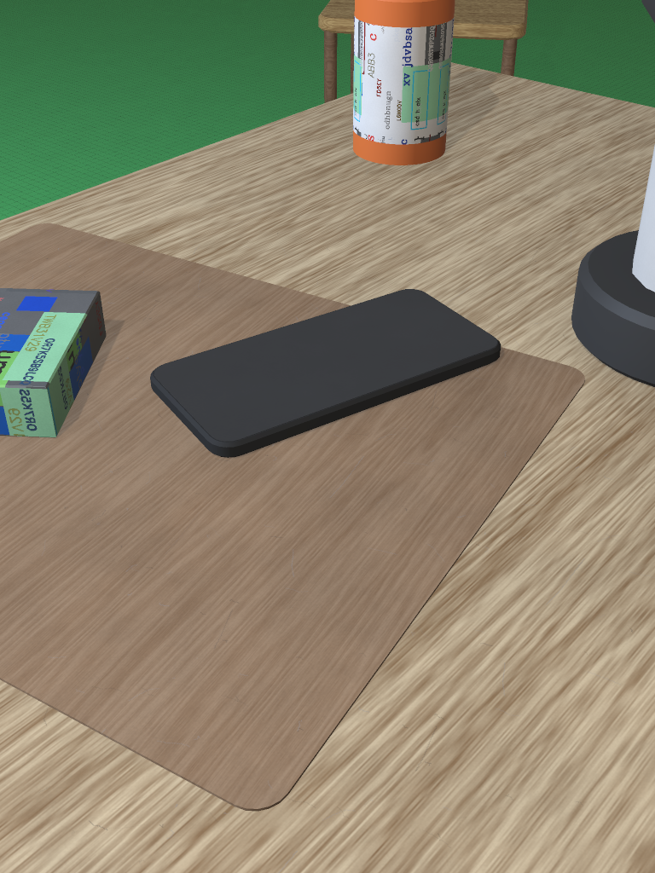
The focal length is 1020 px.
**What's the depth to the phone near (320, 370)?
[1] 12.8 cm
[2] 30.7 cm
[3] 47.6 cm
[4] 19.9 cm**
3

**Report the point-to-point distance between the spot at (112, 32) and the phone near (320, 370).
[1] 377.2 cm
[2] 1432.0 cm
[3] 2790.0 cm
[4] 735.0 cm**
1

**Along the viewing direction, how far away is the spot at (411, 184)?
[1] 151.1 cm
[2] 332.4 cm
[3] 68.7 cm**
3

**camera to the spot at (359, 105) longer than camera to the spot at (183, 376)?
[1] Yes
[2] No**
1

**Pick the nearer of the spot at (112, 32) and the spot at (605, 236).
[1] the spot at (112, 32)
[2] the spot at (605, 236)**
2

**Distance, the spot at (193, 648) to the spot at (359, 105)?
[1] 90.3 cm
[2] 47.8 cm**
2

